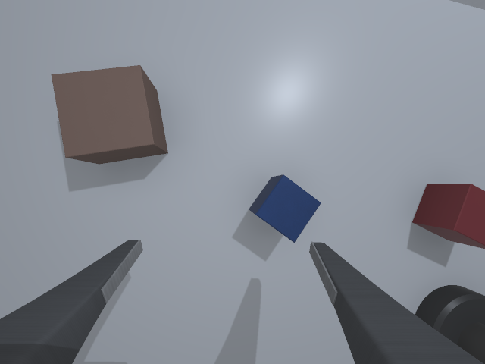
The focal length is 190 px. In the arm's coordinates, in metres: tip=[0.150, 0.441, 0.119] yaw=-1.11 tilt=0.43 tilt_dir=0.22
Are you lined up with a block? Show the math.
Block: pixel (285, 206)
Spot straight below the gripper: (224, 226)
Gap right in the picture ≈ 0.045 m
Gap up in the picture ≈ 0.021 m
Picture right, in the arm's axes = (cos(yaw), sin(yaw)) = (cos(-1.11), sin(-1.11)) = (0.445, -0.896)
Picture up, in the arm's axes = (-sin(yaw), cos(yaw)) = (0.896, 0.445)
Move = gap right · picture right + gap up · picture up = 0.045 · (0.445, -0.896) + 0.021 · (0.896, 0.445) = (0.039, -0.031) m
New position = tip + move = (0.150, 0.441) + (0.039, -0.031) = (0.189, 0.410) m
Distance to move = √(0.039² + (-0.031)²) = 0.050 m
Lined up (within 0.02 m)? 0.050 ≥ 0.02, so no
